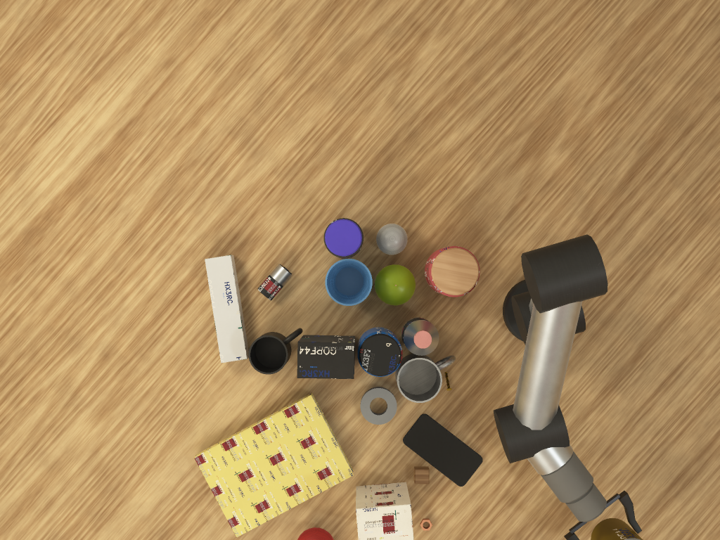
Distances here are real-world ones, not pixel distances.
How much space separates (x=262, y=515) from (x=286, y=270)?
1.452 feet

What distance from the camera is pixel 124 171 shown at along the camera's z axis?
1.79 meters

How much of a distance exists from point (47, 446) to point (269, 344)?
0.45 meters

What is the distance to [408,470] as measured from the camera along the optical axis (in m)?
1.79

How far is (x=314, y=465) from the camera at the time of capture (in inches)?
69.14

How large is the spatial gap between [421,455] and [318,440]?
0.626 feet

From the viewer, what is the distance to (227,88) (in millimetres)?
1788

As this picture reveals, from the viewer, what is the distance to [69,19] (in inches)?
70.40

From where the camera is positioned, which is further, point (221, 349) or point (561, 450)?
point (221, 349)

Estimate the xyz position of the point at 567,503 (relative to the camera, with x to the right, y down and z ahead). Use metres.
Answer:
(0.345, 0.388, 1.619)

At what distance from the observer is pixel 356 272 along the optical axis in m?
1.78

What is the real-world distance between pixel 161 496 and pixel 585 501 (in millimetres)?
759

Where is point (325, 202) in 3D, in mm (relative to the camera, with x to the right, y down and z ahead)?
(-63, -123, 1789)

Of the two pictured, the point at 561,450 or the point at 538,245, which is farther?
the point at 538,245

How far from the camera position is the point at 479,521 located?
179.0 centimetres

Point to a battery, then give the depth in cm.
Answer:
(275,282), 175.6 cm

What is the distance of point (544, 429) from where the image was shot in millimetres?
1571
